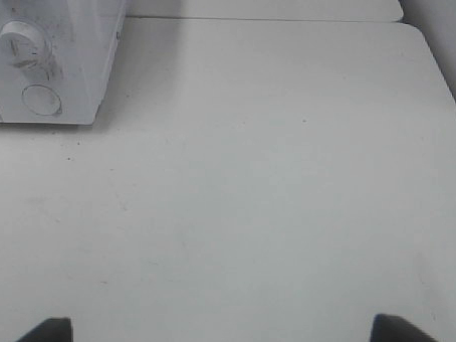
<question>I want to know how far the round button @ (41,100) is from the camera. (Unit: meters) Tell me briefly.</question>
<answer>The round button @ (41,100) appears at a camera distance of 0.492 m.</answer>
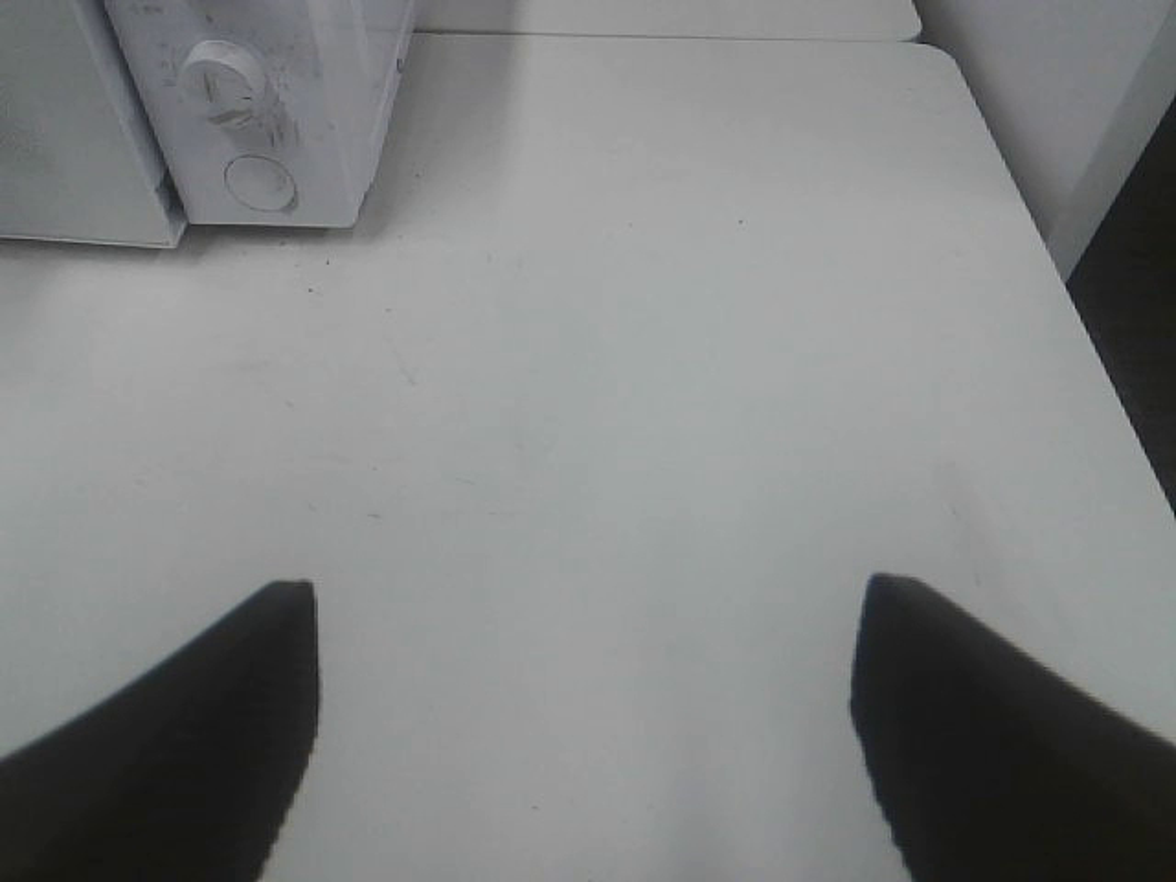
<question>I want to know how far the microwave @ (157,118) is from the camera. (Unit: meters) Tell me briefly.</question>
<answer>The microwave @ (157,118) appears at a camera distance of 0.463 m.</answer>
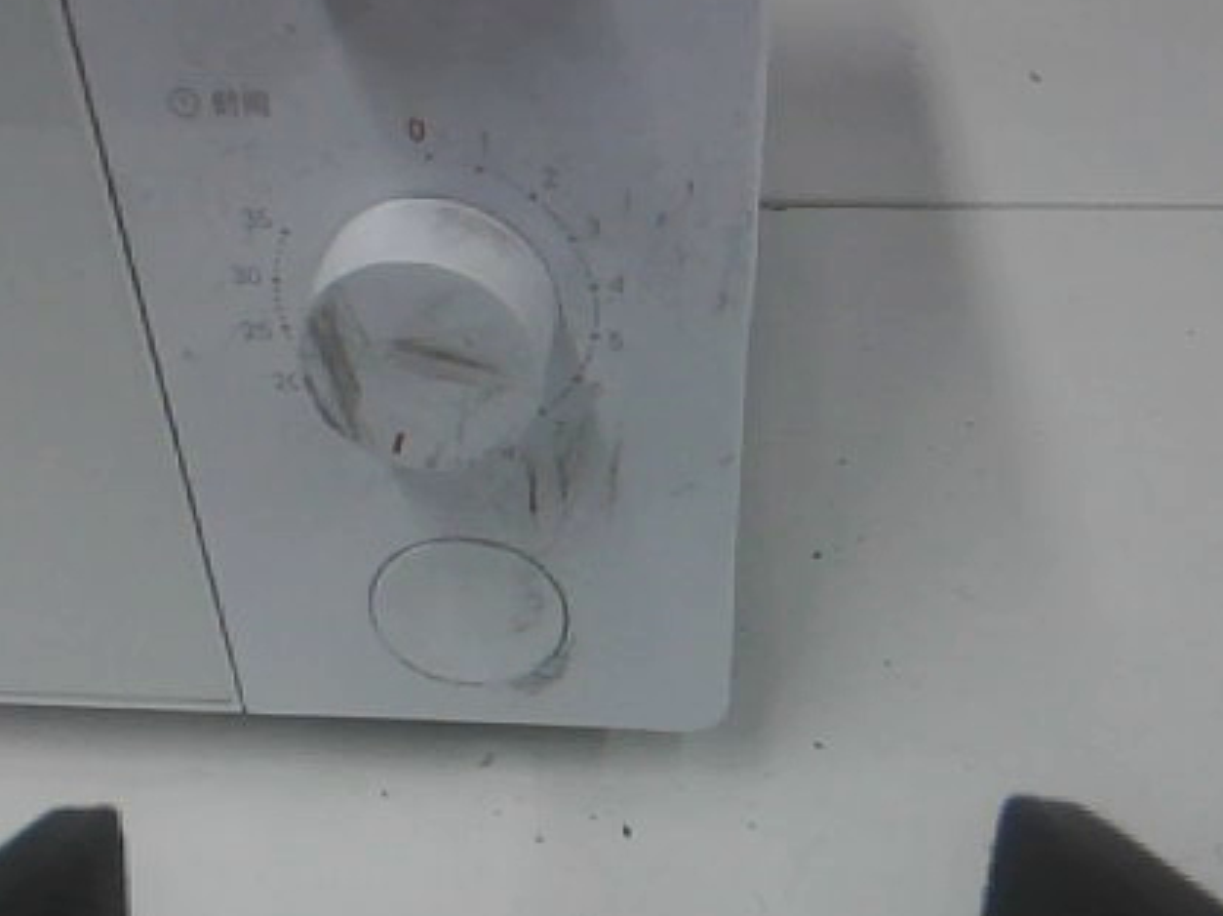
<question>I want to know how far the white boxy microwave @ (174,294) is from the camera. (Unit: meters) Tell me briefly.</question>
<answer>The white boxy microwave @ (174,294) appears at a camera distance of 0.225 m.</answer>
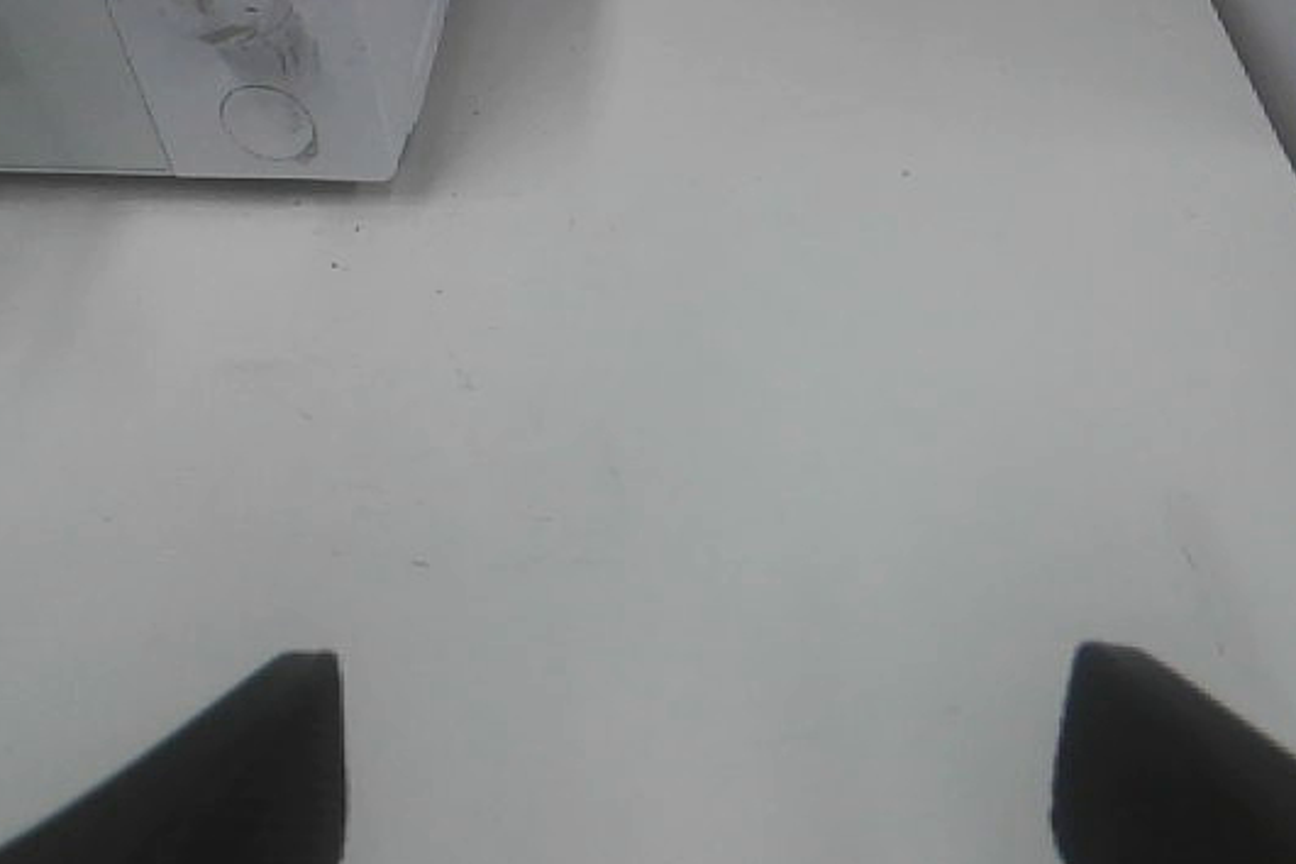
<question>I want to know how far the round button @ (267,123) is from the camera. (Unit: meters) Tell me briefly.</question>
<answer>The round button @ (267,123) appears at a camera distance of 0.492 m.</answer>
